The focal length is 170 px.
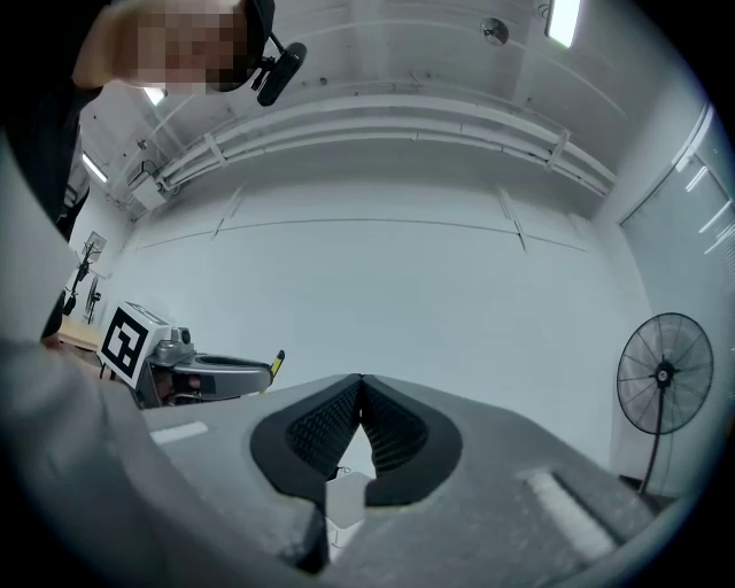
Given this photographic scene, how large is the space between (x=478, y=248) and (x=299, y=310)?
1.101 meters

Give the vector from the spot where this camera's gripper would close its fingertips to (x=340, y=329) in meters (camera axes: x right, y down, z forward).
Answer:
(-0.110, 0.134, 0.732)

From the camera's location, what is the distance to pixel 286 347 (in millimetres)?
833

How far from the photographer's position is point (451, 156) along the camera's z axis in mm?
1338

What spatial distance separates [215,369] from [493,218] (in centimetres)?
147.7

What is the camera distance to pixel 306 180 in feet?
4.554

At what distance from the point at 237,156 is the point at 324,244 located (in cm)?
131.7

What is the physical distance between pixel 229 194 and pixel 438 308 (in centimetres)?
234.5

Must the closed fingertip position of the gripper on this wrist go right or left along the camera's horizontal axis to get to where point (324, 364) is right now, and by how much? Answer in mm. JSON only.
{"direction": "left", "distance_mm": 183}

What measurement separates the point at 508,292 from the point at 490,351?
354 mm

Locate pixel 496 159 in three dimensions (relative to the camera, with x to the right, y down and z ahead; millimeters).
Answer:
(1411, -1410, 1304)

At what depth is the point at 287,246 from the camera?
1.087m

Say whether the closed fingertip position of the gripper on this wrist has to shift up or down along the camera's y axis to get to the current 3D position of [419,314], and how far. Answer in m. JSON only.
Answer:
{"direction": "down", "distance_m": 0.059}

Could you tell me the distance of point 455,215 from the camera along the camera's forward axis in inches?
40.79

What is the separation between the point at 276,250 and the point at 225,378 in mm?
1117

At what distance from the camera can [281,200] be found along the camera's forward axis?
131.3 cm

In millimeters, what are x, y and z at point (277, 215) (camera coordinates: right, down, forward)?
(-693, -607, 1236)

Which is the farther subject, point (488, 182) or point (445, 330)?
point (488, 182)

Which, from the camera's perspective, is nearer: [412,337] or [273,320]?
[412,337]

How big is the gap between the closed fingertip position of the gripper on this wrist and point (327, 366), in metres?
0.755

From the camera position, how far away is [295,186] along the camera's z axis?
1371mm

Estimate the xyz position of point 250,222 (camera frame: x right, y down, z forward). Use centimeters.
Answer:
(-95.8, -58.5, 125.9)

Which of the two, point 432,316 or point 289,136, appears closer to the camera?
point 432,316

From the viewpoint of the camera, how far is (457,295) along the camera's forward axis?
32.72 inches

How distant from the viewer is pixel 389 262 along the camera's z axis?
948mm

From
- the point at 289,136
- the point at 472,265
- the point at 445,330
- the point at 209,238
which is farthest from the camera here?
the point at 209,238

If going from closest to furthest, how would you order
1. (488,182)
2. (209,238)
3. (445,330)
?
(445,330) < (488,182) < (209,238)
